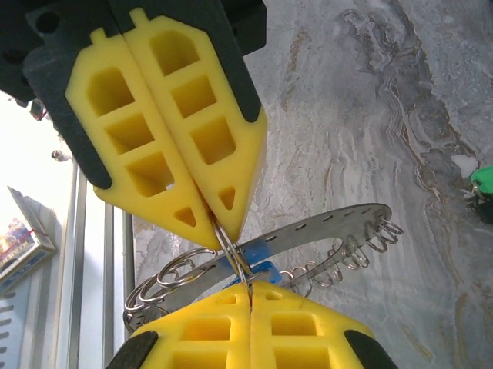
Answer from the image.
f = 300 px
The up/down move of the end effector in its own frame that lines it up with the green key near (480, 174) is 2.2cm down.
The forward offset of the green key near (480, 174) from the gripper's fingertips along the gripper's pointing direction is 14.9cm.
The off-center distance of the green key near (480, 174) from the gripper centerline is 18.5cm to the right.
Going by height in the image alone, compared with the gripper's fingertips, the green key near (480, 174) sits higher.
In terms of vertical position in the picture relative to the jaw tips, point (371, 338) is further down.
